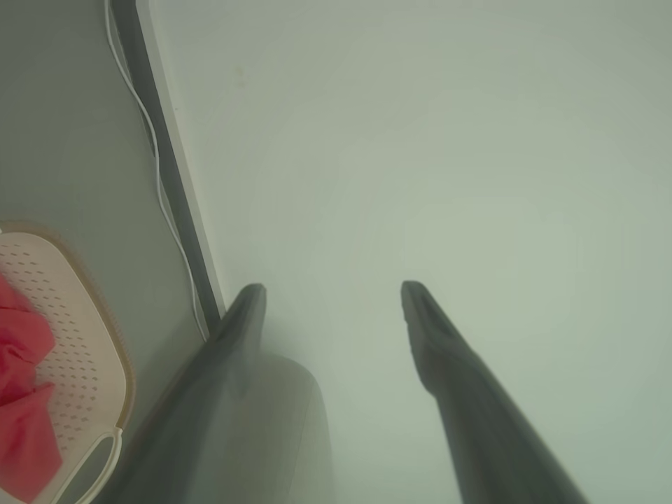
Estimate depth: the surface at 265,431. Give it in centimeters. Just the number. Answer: 61.1
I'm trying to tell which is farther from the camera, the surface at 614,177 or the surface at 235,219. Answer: surface at 235,219
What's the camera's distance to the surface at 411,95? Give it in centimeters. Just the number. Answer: 57.6
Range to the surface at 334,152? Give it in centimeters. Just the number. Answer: 64.8
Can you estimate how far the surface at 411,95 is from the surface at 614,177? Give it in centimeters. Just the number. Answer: 37.4
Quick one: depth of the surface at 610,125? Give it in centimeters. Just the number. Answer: 53.3
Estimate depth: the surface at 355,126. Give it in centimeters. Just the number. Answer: 61.8
